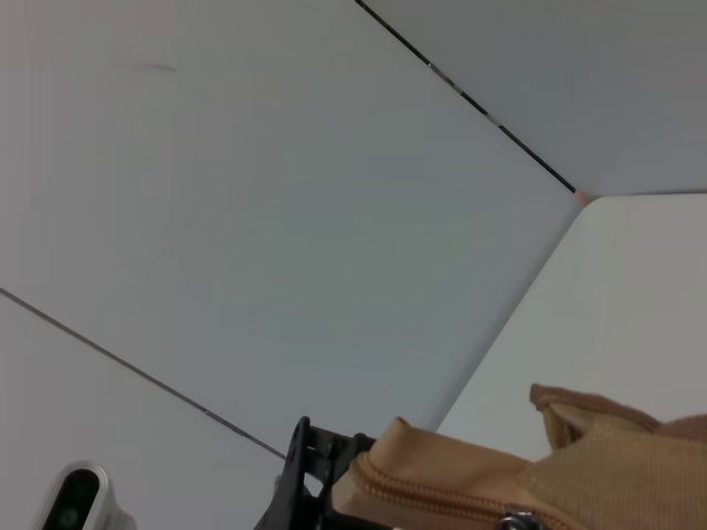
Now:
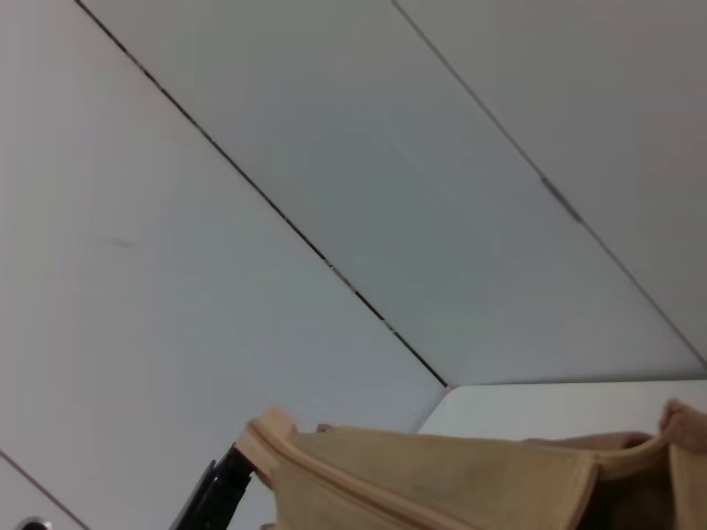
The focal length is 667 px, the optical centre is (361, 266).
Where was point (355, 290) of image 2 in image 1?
[462, 92]
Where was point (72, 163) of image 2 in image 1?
out of view
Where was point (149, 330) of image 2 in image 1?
[219, 176]
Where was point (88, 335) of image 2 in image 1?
[148, 191]
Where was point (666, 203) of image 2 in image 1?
out of view
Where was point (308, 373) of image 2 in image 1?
[415, 205]
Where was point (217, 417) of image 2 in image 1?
[315, 269]
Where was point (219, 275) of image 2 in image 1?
[290, 95]
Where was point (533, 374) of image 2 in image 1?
out of view
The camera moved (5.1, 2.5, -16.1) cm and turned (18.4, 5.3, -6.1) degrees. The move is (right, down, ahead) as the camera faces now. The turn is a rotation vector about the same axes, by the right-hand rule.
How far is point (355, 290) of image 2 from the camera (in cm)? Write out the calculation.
In image 1: (462, 92)
Lens distortion: small
Corrected for the turn = (462, 92) rotated by (-18.4, -5.3, 6.1) degrees = (403, 318)
Shift in x = 403 - 355 = 48 px
Pixels from centre = 403 - 361 = 42 px
Depth = (focal length * move right - pixels from centre * move ahead) / shift = (667 * 5.1 - 42 * (-16.1)) / 48 = (3401.7 - (-676.2)) / 48 = 4077.9 / 48 = 85.0 cm
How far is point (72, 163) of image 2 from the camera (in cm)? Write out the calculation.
In image 1: out of view, so can't triangulate
Depth: about 75.8 cm
